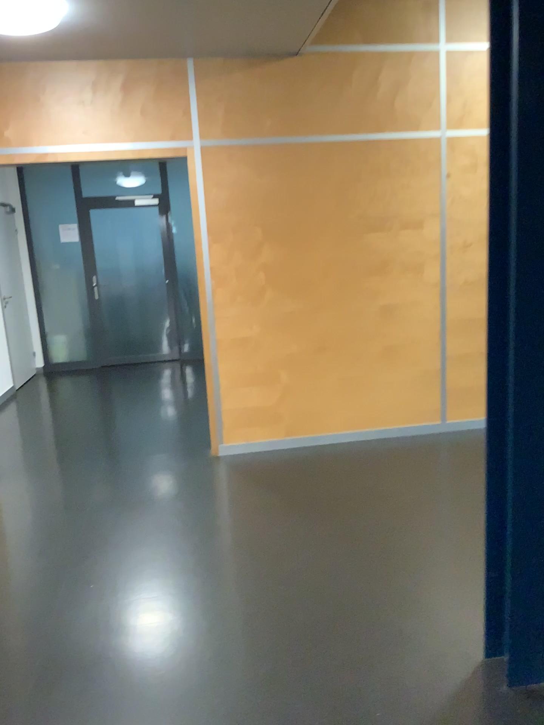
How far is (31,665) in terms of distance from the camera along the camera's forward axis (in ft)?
6.94

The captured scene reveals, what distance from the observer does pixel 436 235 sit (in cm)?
414

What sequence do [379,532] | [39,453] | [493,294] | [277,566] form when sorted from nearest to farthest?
[493,294] → [277,566] → [379,532] → [39,453]

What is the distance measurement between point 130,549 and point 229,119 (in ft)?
8.64

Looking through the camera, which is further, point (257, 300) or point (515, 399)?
point (257, 300)

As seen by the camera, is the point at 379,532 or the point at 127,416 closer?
the point at 379,532

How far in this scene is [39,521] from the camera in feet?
11.0

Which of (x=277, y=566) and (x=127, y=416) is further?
(x=127, y=416)

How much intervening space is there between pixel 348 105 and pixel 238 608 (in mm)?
3114

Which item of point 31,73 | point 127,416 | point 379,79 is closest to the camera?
point 31,73

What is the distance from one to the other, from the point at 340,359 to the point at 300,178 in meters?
1.26

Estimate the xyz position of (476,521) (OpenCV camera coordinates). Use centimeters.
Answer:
(105, 85, 308)

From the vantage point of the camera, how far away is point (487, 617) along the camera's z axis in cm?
203

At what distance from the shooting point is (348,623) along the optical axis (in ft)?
7.50

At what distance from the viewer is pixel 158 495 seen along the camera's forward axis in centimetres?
353

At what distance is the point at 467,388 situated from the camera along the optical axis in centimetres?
436

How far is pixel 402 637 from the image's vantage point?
85.8 inches

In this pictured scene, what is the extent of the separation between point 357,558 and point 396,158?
2623mm

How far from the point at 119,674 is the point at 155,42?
3.06m

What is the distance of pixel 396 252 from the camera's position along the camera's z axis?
4125 mm

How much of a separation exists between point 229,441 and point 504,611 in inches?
99.4

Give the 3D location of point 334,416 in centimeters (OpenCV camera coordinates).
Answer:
(45, 44, 428)

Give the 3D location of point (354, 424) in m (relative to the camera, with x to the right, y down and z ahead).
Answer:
(0.60, 0.51, 4.31)
